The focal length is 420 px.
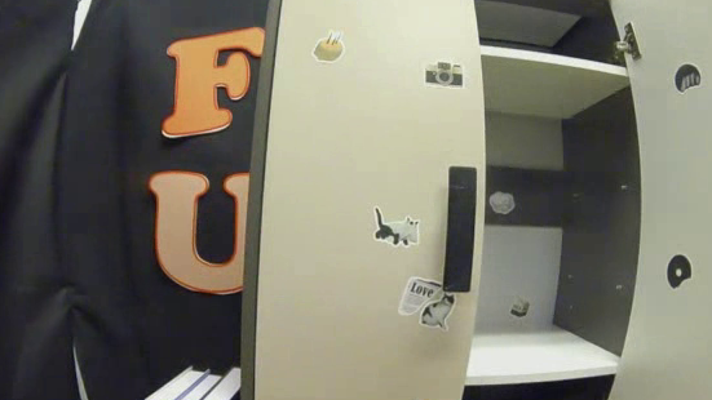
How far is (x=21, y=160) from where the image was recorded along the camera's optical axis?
0.70 metres

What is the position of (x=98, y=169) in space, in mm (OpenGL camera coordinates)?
(-619, 87, -860)

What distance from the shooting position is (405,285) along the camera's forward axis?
0.43 m

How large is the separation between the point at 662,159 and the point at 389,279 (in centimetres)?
37.8

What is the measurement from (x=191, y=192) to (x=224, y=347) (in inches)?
16.87

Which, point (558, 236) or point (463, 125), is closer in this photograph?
point (463, 125)

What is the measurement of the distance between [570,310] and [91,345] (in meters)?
1.10

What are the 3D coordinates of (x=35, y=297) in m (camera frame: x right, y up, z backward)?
(-0.746, -0.261, -0.732)

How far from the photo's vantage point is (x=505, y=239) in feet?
2.45

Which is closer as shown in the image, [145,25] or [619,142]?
[619,142]

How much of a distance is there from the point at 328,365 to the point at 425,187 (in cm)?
25.2

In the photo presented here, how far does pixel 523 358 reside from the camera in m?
0.52

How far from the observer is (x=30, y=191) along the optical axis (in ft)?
2.42

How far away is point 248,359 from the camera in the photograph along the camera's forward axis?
1.458 ft

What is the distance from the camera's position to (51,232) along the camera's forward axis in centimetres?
79.9

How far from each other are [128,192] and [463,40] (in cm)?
83.6

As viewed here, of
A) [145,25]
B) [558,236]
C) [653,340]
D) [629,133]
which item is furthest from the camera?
[145,25]

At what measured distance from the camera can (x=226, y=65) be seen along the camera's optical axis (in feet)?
3.00

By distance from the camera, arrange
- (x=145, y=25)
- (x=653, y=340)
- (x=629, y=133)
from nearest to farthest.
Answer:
(x=653, y=340), (x=629, y=133), (x=145, y=25)

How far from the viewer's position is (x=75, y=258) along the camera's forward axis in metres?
0.84

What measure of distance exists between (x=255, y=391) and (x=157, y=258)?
0.58 meters

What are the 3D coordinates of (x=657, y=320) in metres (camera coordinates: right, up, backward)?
(0.379, -0.164, -0.392)

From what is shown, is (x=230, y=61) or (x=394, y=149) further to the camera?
(x=230, y=61)
